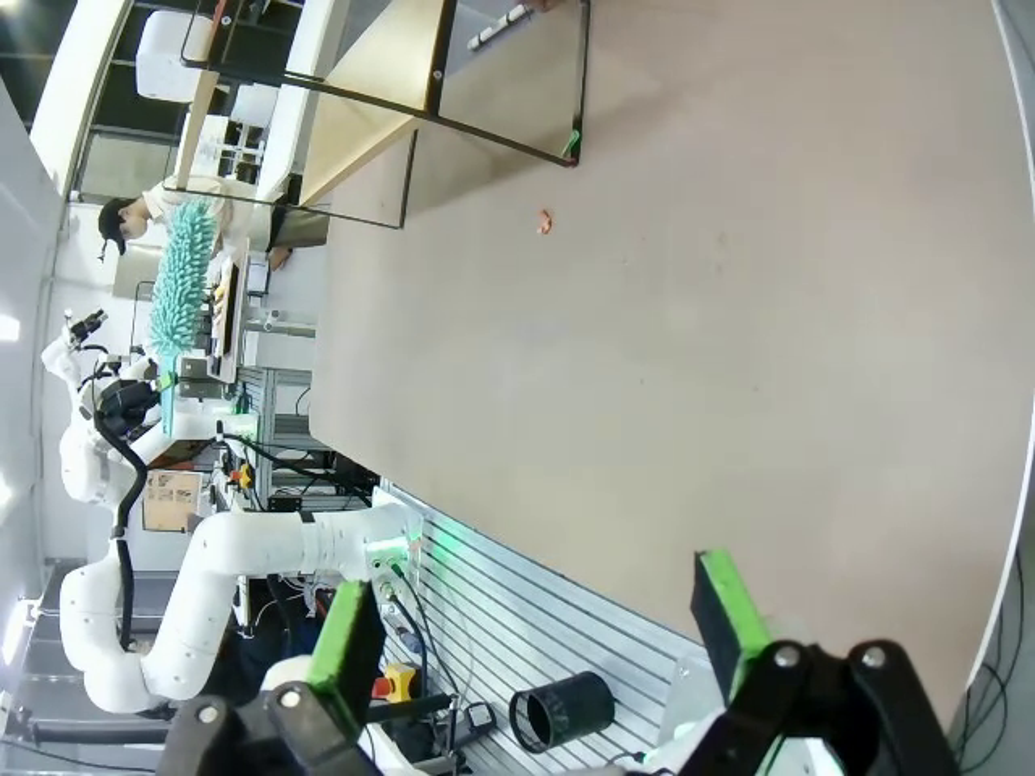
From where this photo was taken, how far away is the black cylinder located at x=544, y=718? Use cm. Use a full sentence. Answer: The estimated depth of the black cylinder located at x=544, y=718 from the camera is 62 centimeters.
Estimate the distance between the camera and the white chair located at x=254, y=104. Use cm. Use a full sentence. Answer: The photo places the white chair located at x=254, y=104 at a depth of 308 centimeters.
